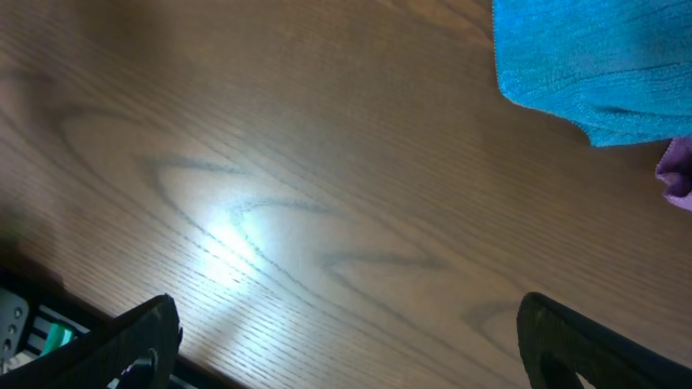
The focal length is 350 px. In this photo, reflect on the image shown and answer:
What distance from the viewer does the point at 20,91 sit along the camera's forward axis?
0.346m

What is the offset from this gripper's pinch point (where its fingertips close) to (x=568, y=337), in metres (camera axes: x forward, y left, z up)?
(-0.020, -0.049, 0.004)

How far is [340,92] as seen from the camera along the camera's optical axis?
305 mm

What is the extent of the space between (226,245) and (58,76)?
0.234m

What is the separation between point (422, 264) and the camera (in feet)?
1.016

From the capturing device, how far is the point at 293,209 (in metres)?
0.321

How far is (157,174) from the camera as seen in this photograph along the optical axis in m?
0.335

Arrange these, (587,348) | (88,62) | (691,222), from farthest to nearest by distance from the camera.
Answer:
(88,62), (691,222), (587,348)

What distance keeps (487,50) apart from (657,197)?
0.181 meters

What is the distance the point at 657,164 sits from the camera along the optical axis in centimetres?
27.6

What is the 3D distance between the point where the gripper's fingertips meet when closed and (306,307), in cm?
24.6

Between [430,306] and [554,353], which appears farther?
[430,306]

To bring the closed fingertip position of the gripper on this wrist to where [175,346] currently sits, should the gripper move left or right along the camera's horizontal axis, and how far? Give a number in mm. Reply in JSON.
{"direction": "left", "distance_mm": 46}

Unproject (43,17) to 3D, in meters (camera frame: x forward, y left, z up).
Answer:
(0.335, 0.288, 0.169)

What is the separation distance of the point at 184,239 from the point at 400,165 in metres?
0.217

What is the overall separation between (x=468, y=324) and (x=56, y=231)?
1.361ft

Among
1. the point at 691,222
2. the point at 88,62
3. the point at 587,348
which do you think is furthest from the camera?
the point at 88,62

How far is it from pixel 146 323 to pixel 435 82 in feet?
0.902

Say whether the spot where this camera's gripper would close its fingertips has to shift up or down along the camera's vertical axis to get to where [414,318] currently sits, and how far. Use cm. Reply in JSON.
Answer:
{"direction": "down", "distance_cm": 7.8}

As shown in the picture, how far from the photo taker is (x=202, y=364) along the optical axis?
0.348m

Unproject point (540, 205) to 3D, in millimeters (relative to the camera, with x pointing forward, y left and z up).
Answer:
(292, -165, -11)

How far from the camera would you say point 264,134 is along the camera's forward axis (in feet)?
1.042

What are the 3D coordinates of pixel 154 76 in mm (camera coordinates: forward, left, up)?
(326, 177, 109)

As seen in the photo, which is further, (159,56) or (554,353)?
(159,56)

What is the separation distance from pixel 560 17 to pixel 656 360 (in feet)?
0.919

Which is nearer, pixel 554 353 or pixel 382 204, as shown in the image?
pixel 554 353

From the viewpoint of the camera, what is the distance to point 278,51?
30.8 cm
